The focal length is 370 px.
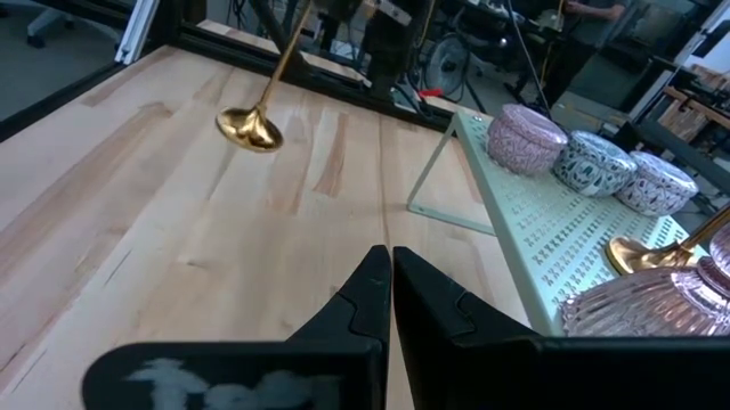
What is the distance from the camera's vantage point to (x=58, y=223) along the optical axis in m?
0.284

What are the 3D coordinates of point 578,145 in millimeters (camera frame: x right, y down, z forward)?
(184, -48, 311)

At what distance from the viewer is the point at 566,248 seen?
24.3 cm

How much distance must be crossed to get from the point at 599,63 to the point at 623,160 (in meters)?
4.775

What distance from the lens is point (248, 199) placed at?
1.234 ft

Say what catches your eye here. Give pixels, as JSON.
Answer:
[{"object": "gold candle stick holder", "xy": [249, 128]}]

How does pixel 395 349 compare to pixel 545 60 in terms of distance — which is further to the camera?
pixel 545 60

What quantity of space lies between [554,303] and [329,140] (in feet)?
1.258

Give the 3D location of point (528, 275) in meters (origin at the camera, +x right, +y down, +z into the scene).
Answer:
(0.095, 0.042, 0.210)

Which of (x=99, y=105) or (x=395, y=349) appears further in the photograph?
(x=99, y=105)

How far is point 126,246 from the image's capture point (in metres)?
0.290

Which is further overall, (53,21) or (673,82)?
(673,82)

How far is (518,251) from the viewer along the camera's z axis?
225 millimetres

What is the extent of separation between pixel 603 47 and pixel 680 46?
668 mm

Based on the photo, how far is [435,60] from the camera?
3145mm

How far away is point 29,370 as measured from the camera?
0.689ft

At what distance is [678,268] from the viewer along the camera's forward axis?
167mm

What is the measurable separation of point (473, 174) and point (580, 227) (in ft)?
0.289
